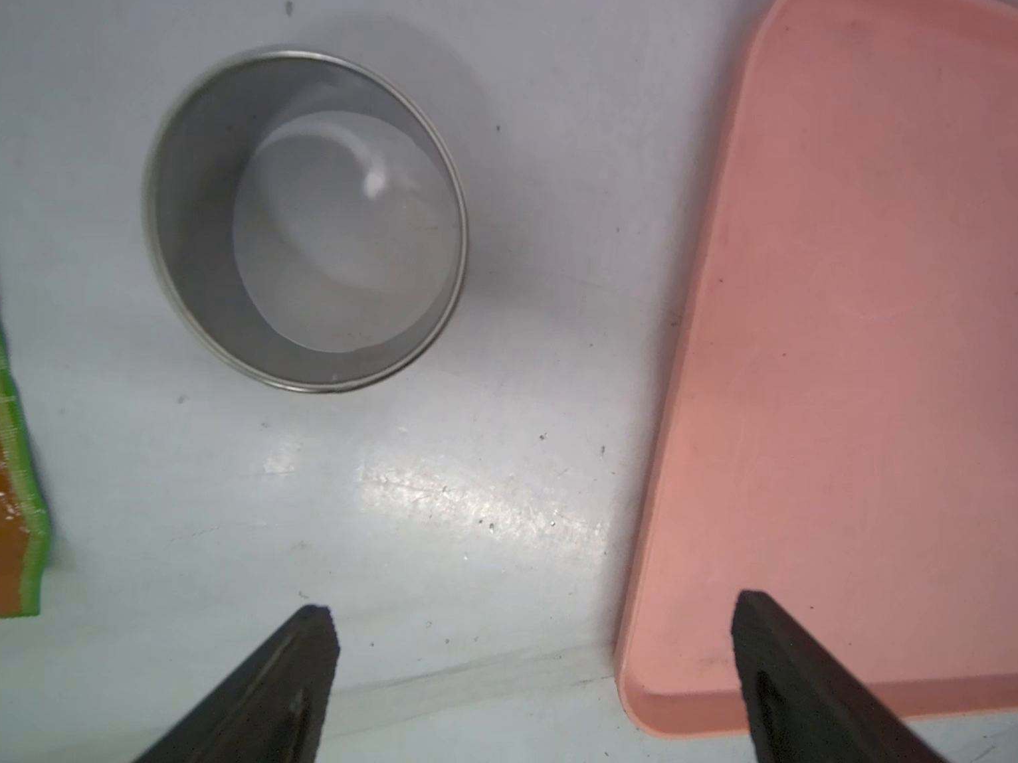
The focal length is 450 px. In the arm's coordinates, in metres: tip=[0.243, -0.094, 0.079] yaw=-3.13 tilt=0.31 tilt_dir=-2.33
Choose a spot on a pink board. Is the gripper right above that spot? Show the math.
Pink board: pixel (889, 311)
Going straight down, the gripper lands at: (460, 471)
Error right in the image ≈ 0.167 m
Error up in the image ≈ 0.046 m
Image right, in the arm's axes = (cos(yaw), sin(yaw)) = (cos(-3.13), sin(-3.13)) = (-1.000, -0.012)
Image up, in the arm's axes = (-sin(yaw), cos(yaw)) = (0.012, -1.000)
Move = error right × image right + error up × image up = 0.167 × (-1.000, -0.012) + 0.046 × (0.012, -1.000) = (-0.166, -0.048) m
New position = tip + move = (0.243, -0.094) + (-0.166, -0.048) = (0.077, -0.142) m
Distance to move = √((-0.166)² + (-0.048)²) = 0.173 m
Lined up (within 0.02 m)? 0.173 ≥ 0.02, so no
